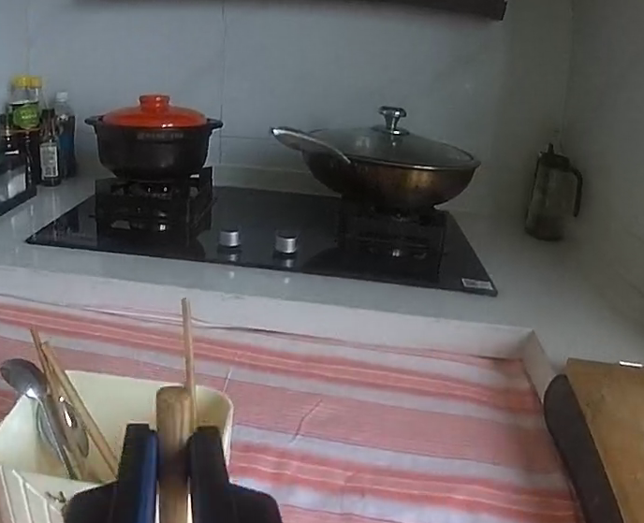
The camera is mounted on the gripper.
Operator: Work out how far the surface at (104,11) is from the camera's viewpoint. Tell me briefly.
Robot: Somewhere near 116.6 cm.
Operator: Measure the surface at (303,196) to the surface at (289,5), straight line. Tell me briefly.
Robot: Roughly 42.0 cm.
Operator: I want to know how far the surface at (390,384) is from the surface at (323,87). Answer in a sentence.
Robot: They're about 75.4 cm apart.
Operator: Which has the lower depth value, the surface at (390,384) or the surface at (289,5)? Tell me briefly.
Robot: Looks like the surface at (390,384).
Operator: camera to the surface at (323,87) distance pls
Tell me briefly.
Robot: Roughly 122.7 cm.
Operator: Compute the depth of the surface at (255,352) in camera coordinates. Tell me briefly.
Robot: Looks like 72.7 cm.
Operator: closer to camera: the surface at (303,196) or the surface at (407,296)? Answer in a sentence.
Robot: The surface at (407,296) is the nearer one.
